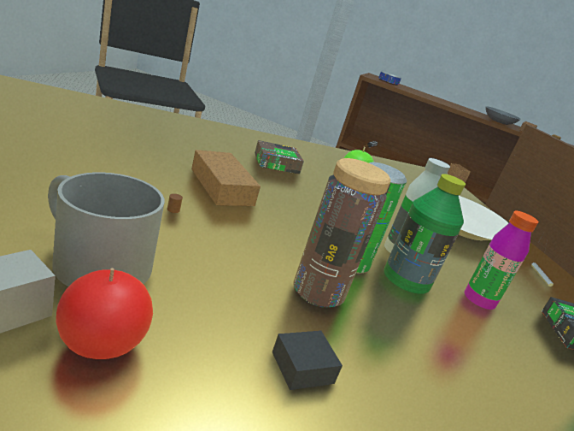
Q: Which has the larger distance to the camera, the spot at <490, 188> or the bottle seen at <500, 261>?
A: spot at <490, 188>
Q: Of the spot at <381, 121> and the jar seen at <341, 232>, which one is farther from the camera?
A: spot at <381, 121>
Q: Depth reading at the spot at <424, 418>, in centimeters?
A: 39.0
Q: Please tell me the depth of the spot at <38, 190> as seen from the camera. Measure in centimeters.
A: 54.5
Q: I want the one farther from the camera, the spot at <252, 188> or the spot at <257, 341>.
A: spot at <252, 188>
Q: Does the spot at <226, 200> fall at a range of less than 26 centimeters from the camera?
A: No
Q: dist the bottle seen at <500, 261> to the jar seen at <341, 232>, in centimeters?
A: 24.5
Q: I want to know how far the spot at <490, 188> is from the spot at <424, 418>. Measure in centimeters.
A: 166.7
